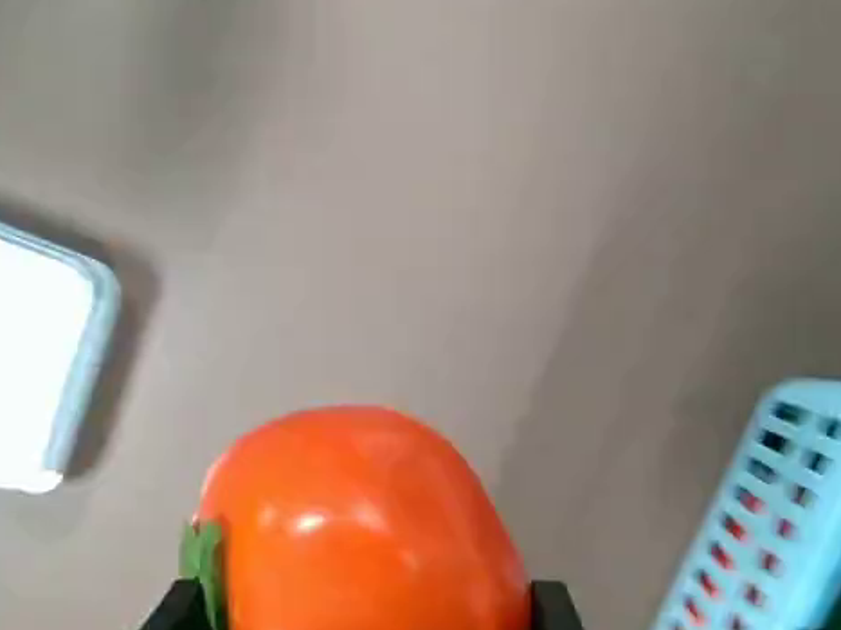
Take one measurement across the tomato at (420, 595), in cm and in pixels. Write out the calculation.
Physical size: about 5.7 cm
Endpoints: (226, 595), (526, 595)
Size in pixels = 526 - 226 = 300 px
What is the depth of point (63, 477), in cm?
43.5
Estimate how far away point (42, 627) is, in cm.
44.6
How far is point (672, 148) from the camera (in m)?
0.390
